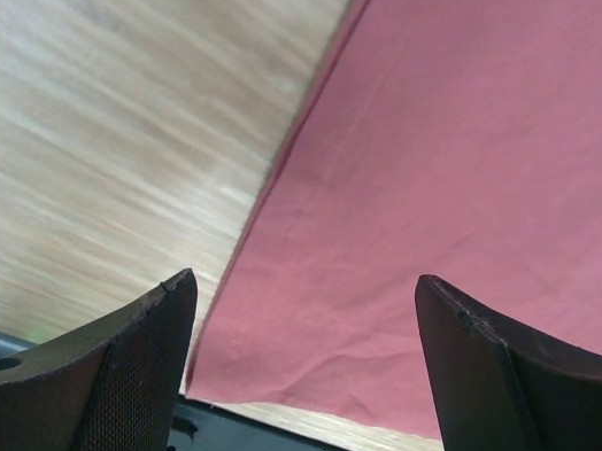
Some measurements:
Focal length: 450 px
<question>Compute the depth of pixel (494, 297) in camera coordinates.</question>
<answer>0.249 meters</answer>
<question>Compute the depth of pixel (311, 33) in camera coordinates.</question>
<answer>0.173 meters</answer>
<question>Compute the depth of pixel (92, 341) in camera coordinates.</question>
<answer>0.089 meters</answer>
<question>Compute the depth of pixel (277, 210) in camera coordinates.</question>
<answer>0.205 meters</answer>
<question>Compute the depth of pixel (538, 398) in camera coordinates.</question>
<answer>0.070 meters</answer>
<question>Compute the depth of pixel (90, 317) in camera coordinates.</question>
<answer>0.218 meters</answer>
